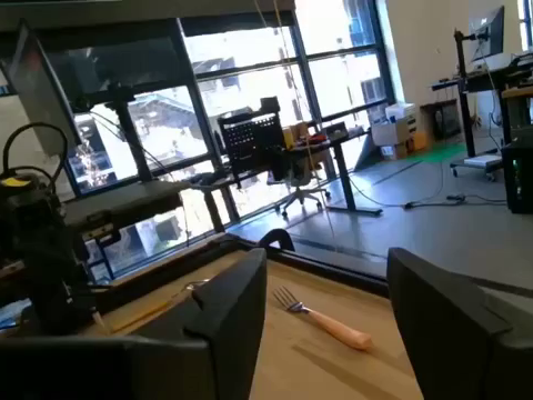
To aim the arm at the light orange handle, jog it 2.1 inches to the right and 9.1 inches down.
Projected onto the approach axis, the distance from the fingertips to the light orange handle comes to 9.0 inches.
